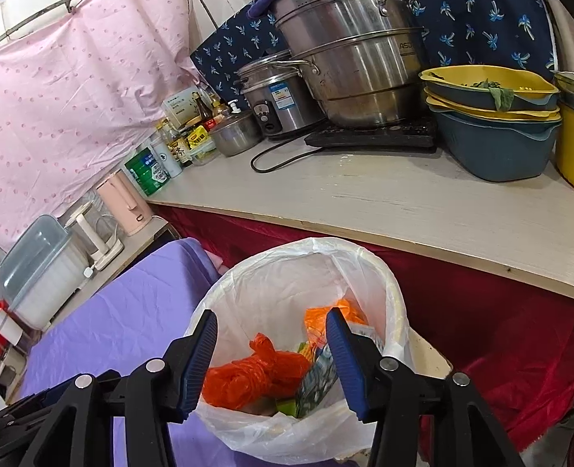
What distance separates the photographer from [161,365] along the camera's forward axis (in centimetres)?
6.9

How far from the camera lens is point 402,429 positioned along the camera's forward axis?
47 mm

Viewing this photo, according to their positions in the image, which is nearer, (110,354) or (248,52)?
(110,354)

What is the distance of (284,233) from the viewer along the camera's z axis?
478 mm

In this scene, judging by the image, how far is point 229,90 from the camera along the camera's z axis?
110.3 cm

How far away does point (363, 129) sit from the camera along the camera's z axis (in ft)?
1.466

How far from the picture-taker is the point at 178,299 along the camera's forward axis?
1.308 feet

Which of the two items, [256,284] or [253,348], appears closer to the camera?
[253,348]

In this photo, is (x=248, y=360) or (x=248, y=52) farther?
(x=248, y=52)

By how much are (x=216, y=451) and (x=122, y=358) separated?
0.248 m

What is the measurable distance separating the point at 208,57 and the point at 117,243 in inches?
36.31

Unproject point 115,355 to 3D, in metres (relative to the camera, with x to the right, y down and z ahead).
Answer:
(-0.296, 0.206, 0.332)

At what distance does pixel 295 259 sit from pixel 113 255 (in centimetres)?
73.5

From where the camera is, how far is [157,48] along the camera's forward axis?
0.852m

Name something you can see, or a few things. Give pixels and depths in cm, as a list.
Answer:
- big steel steamer pot (353,57): 34.6 cm

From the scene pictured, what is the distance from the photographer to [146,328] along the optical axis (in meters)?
0.366

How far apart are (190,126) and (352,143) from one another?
0.843 metres

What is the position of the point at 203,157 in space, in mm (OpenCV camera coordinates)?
(-313, -294, 911)
